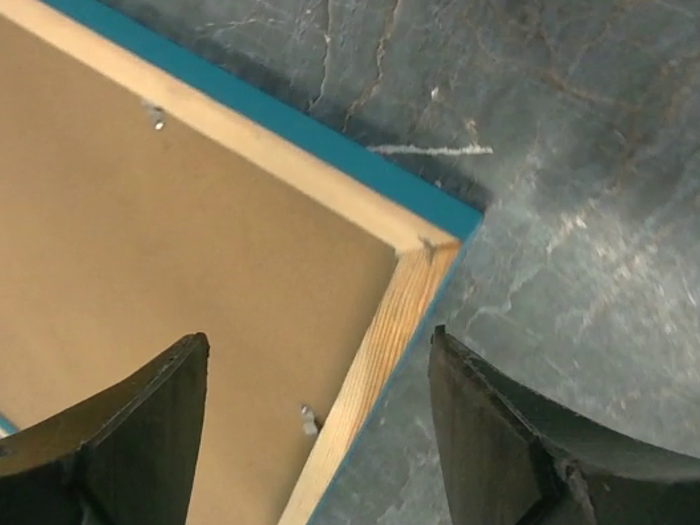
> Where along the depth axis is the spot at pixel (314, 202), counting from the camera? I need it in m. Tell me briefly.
0.211 meters, roughly.
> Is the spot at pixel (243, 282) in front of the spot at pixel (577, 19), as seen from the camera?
No.
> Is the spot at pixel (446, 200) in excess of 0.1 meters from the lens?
Yes.
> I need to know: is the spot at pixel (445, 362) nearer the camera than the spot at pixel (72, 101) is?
Yes.
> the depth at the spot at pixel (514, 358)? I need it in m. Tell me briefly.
0.207 meters.
